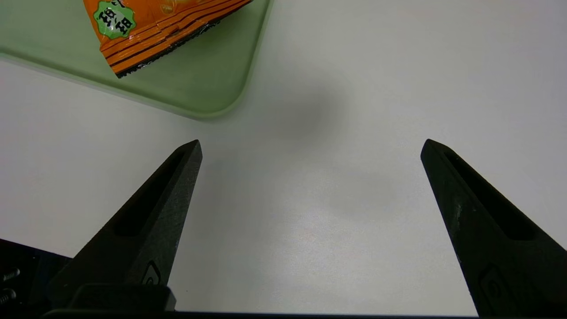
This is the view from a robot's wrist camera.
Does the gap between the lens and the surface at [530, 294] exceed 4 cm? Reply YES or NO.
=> YES
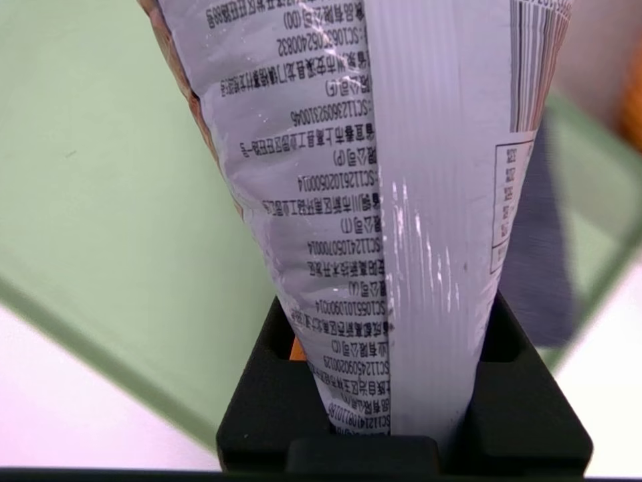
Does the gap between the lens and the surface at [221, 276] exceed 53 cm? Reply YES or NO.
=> NO
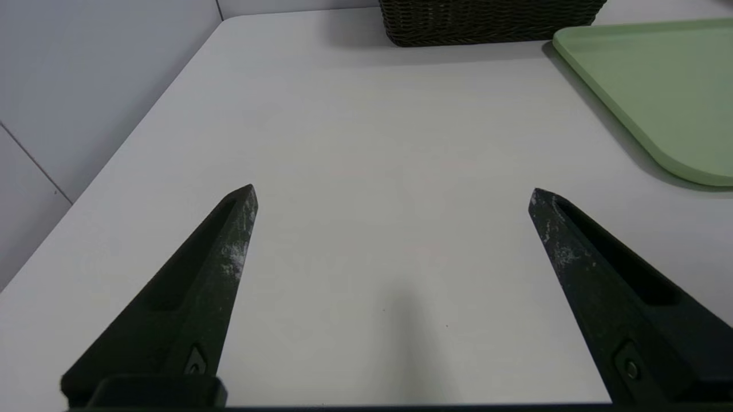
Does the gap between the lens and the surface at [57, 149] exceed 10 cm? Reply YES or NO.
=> YES
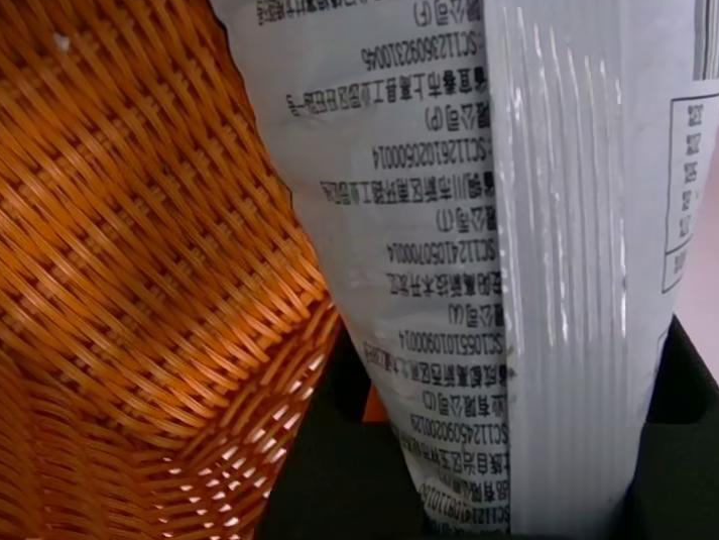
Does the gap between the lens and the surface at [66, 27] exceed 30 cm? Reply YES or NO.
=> NO
